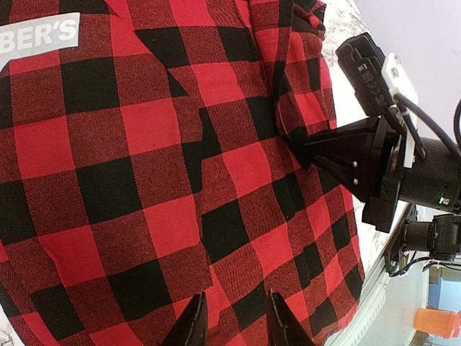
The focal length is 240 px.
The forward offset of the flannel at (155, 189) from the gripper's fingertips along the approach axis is 8.0 cm.
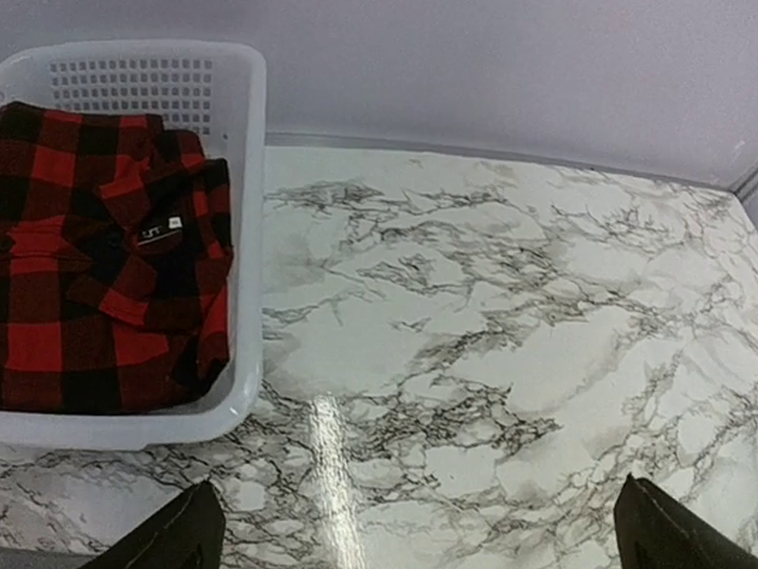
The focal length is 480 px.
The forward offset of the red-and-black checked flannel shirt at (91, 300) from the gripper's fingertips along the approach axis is 17.1 cm.
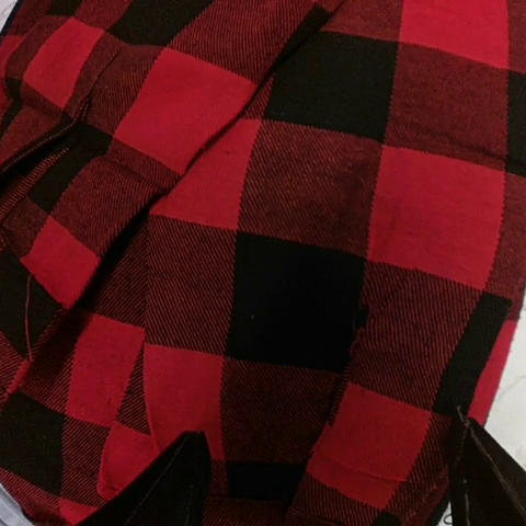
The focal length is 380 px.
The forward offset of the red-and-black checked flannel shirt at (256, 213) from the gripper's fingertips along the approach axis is 4.2 cm.
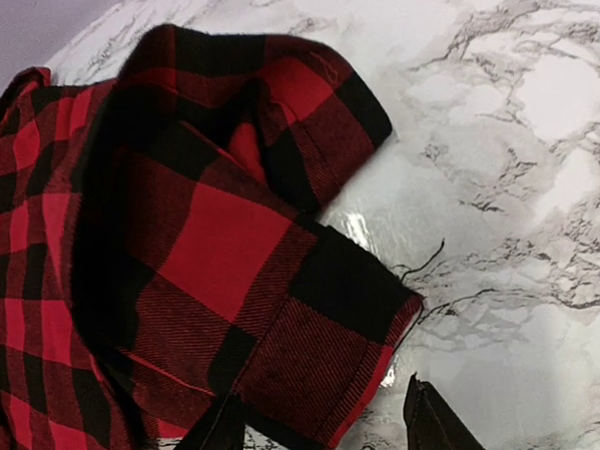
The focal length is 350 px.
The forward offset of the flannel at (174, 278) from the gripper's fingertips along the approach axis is 3.3 cm.
